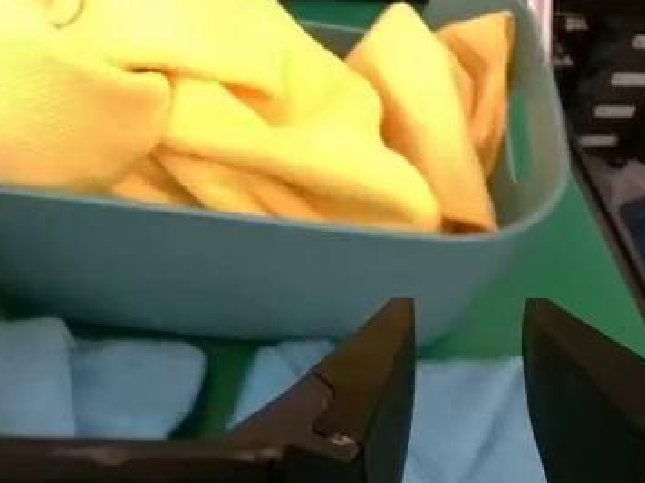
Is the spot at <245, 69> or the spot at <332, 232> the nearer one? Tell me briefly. The spot at <332, 232>.
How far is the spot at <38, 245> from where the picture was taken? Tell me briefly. Depth: 205 mm.
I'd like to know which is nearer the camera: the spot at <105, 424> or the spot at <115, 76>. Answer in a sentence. It's the spot at <115, 76>.
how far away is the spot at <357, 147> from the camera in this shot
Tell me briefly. Roughly 213 mm.
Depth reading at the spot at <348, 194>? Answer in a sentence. The camera is 211 mm from the spot at <348, 194>.
